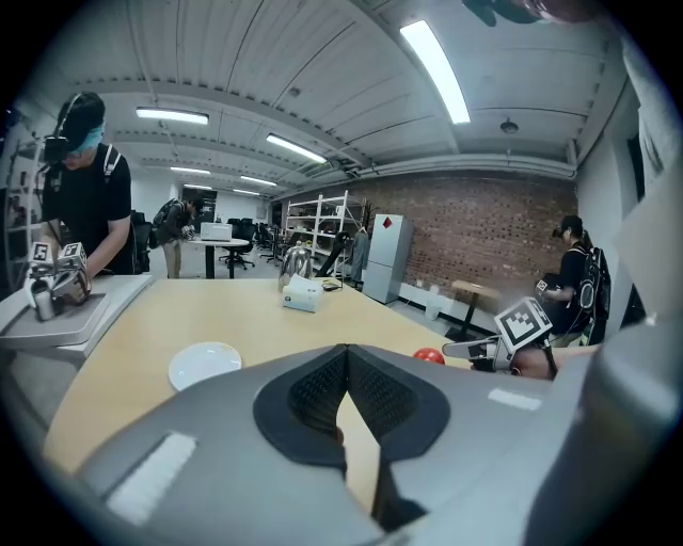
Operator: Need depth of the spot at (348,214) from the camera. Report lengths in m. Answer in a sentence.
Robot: In this image, the depth of the spot at (348,214) is roughly 3.62 m.
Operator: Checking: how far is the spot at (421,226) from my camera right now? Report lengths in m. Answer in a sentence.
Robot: Relative to the camera, the spot at (421,226) sits at a depth of 2.72 m.
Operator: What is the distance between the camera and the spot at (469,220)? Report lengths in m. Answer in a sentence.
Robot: Along the camera's viewing axis, the spot at (469,220) is 2.12 m out.
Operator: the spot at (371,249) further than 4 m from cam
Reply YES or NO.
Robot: NO
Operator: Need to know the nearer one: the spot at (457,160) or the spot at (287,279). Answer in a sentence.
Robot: Of the two, the spot at (457,160) and the spot at (287,279), the one nearest the camera is the spot at (287,279).
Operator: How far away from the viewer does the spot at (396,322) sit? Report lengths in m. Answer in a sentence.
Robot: By my estimate, the spot at (396,322) is 0.59 m from the camera.
